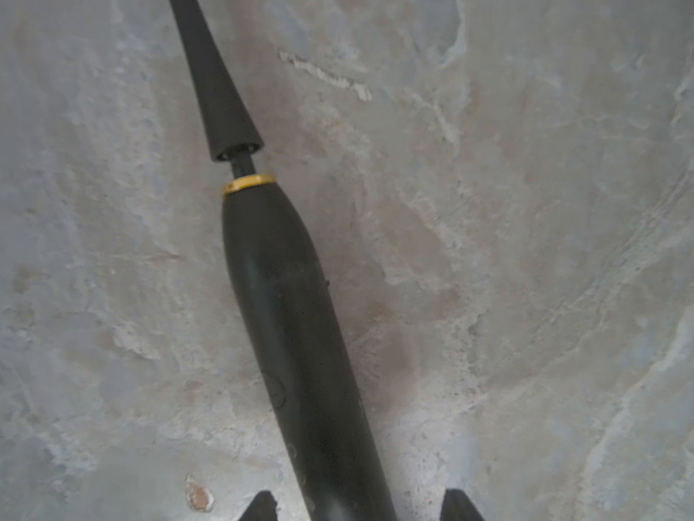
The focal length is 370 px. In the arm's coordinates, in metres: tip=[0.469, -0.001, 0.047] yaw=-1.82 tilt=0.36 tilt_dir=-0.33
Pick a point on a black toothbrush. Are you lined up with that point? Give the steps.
Black toothbrush: at (297, 345)
Going straight down, the gripper lands at: (359, 496)
Gap right in the image ≈ -0.016 m
Gap up in the image ≈ 0.038 m
Image right, in the arm's axes = (cos(yaw), sin(yaw)) = (cos(-1.82), sin(-1.82)) = (-0.247, -0.969)
Image up, in the arm's axes = (-sin(yaw), cos(yaw)) = (0.969, -0.247)
Move = gap right × image right + gap up × image up = -0.016 × (-0.247, -0.969) + 0.038 × (0.969, -0.247) = (0.041, 0.006) m
Goal = tip + move = (0.469, -0.001) + (0.041, 0.006) = (0.510, 0.005) m
Distance to move = √(0.041² + 0.006²) = 0.041 m
Lined up (within 0.02 m)? 0.041 ≥ 0.02, so no
